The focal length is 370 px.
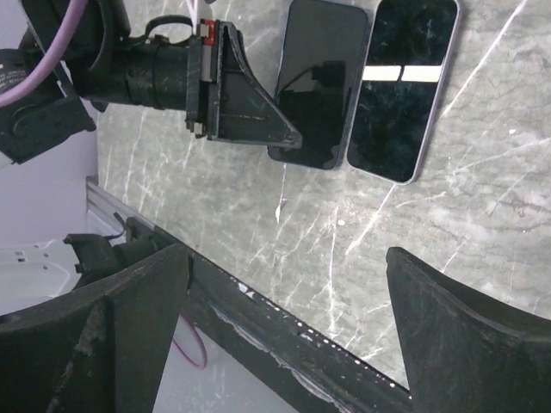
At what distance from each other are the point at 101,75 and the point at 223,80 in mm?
102

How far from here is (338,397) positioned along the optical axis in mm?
406

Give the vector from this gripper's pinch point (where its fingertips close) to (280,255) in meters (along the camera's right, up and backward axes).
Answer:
(0.002, -0.040, -0.294)

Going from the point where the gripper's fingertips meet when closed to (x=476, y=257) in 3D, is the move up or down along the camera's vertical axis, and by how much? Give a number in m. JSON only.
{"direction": "down", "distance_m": 0.023}

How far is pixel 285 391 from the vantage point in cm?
46.6

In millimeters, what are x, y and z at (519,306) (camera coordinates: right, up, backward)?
(185, -76, -269)

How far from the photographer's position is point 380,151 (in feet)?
1.05

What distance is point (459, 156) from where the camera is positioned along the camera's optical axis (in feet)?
0.93

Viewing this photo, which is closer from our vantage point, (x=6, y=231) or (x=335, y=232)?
(x=335, y=232)

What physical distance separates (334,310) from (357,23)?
28.2 cm

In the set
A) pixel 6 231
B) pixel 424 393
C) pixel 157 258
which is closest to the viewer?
pixel 424 393

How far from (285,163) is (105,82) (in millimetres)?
185

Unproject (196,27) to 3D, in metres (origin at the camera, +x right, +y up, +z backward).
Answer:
(-0.064, 0.146, -0.306)

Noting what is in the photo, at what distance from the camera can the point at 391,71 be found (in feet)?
0.99

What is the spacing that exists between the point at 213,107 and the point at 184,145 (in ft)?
0.77

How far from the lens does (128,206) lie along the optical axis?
0.70m

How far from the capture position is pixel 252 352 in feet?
1.64

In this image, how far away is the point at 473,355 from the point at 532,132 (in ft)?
0.78

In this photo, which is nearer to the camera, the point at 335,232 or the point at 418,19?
the point at 418,19

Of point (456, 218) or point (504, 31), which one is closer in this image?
point (504, 31)

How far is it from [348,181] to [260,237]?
0.15m

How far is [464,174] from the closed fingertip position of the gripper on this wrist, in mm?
201

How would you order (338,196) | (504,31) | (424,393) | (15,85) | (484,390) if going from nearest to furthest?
(484,390)
(424,393)
(504,31)
(15,85)
(338,196)

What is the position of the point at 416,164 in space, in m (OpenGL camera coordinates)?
(0.116, 0.034, -0.301)

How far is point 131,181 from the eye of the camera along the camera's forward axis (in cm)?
68.3

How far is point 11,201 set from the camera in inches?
28.86

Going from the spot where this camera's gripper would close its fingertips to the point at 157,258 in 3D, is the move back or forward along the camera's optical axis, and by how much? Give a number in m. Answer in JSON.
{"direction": "back", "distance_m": 0.024}
